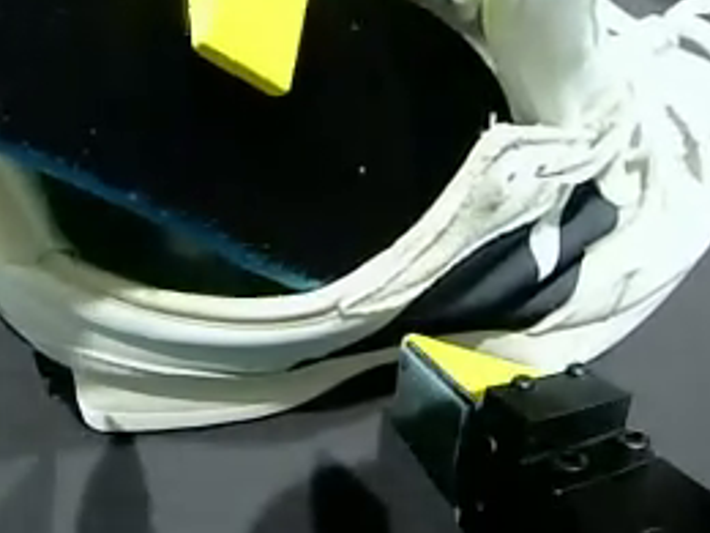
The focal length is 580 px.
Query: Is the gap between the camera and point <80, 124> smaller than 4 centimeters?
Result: no
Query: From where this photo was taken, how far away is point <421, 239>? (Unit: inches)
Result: around 5.0 inches
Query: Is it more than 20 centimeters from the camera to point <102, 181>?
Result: no
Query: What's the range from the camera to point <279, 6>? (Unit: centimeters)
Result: around 9.1 centimeters
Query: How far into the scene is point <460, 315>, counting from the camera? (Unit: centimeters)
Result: around 15.3 centimeters
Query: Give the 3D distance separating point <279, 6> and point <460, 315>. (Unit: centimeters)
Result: around 9.4 centimeters
